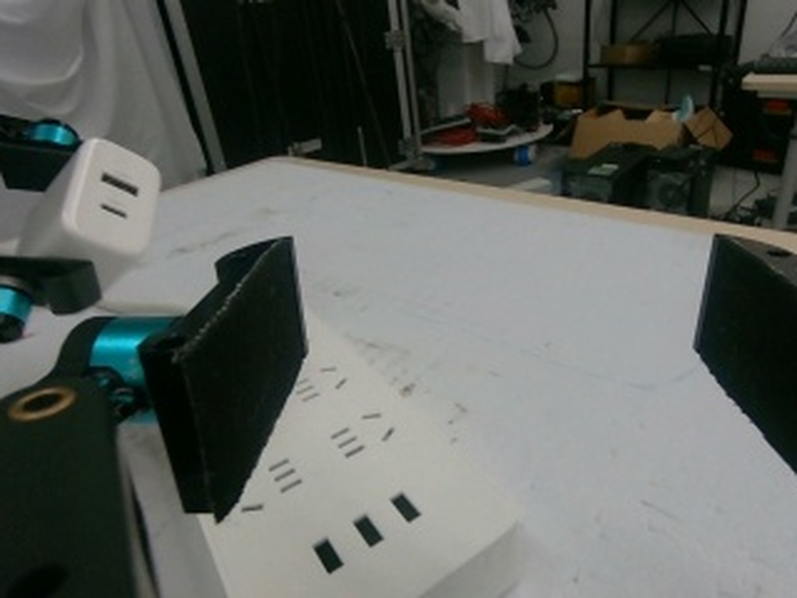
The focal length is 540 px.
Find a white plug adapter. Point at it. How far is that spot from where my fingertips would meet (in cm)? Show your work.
Where the fingertips would meet: at (501, 329), depth ≈ 11.2 cm
White plug adapter: at (90, 223), depth ≈ 17.6 cm
Ahead = object depth − fingertip depth = 17.6 − 11.2 = 6.4 cm
Right of the fingertips ≈ -12.9 cm
Down from the fingertips ≈ -3.1 cm
Total distance = √(ahead² + right² + down²) = √(6.4² + (-12.9)² + (-3.1)²) = 14.7 cm
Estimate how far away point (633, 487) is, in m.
0.214
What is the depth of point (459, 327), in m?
0.327
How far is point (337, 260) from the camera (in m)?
0.424
